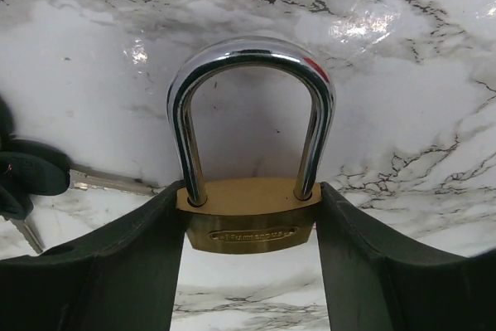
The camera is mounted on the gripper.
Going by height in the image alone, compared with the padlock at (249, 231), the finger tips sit higher.
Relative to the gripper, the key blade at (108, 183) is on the left.
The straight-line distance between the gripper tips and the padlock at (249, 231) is 2.7 cm.
